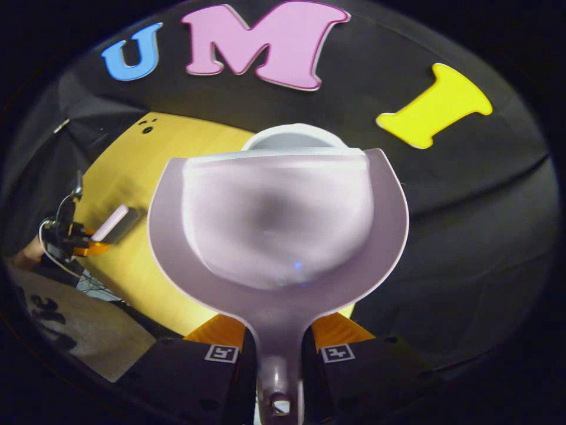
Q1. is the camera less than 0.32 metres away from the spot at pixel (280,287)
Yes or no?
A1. Yes

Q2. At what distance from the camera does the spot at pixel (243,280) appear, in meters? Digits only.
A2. 0.146

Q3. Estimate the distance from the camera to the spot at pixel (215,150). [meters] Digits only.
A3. 0.589

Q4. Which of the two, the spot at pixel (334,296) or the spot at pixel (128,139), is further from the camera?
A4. spot at pixel (128,139)

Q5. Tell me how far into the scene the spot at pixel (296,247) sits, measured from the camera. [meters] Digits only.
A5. 0.155

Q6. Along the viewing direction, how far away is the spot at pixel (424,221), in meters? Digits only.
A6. 0.543

